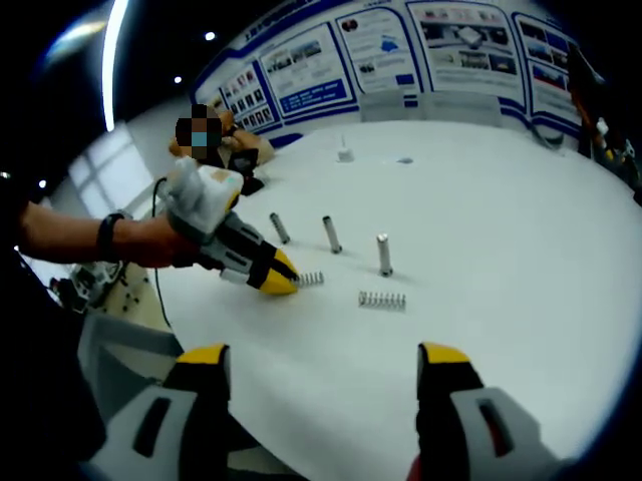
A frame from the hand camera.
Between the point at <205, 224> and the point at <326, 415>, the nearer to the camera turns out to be the point at <326, 415>.
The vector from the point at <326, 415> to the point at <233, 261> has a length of 18 centimetres.
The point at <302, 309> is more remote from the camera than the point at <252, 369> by 5 centimetres.
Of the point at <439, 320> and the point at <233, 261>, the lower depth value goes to the point at <439, 320>.
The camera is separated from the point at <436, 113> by 76 centimetres.
